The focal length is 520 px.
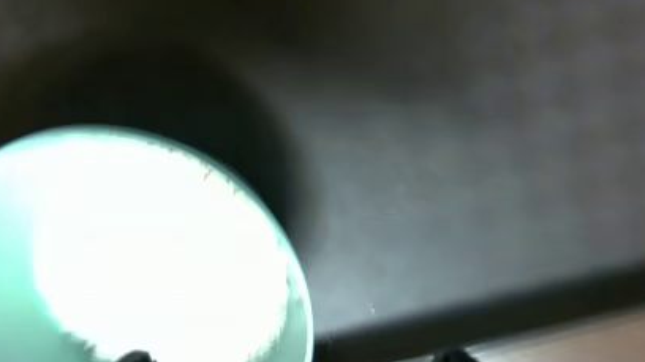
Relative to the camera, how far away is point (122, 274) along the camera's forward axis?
18.4cm

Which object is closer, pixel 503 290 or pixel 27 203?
pixel 27 203

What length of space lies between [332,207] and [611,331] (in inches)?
4.59

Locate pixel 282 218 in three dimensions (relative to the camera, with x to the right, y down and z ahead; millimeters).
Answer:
(-15, 14, 184)

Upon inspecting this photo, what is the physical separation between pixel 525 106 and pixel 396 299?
0.08 metres

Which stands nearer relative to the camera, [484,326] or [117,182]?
[117,182]

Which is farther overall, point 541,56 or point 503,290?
point 503,290

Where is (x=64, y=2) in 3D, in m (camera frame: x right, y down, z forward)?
(-0.085, -0.059, 0.164)

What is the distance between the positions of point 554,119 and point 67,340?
0.19m

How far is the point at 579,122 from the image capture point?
17.6 cm

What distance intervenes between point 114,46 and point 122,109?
0.02 metres

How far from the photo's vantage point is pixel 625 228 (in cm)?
18.5

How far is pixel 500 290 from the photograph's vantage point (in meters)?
0.19

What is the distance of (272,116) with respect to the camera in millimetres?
175

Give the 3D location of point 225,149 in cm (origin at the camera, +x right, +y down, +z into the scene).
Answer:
(-3.4, -1.1, 17.7)

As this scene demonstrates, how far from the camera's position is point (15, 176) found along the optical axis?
0.15 m

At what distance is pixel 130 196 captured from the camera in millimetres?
175

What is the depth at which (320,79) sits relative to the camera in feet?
0.56

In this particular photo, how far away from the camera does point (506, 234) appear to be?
185mm

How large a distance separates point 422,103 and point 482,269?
0.211ft

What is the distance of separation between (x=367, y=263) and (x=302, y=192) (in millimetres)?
36
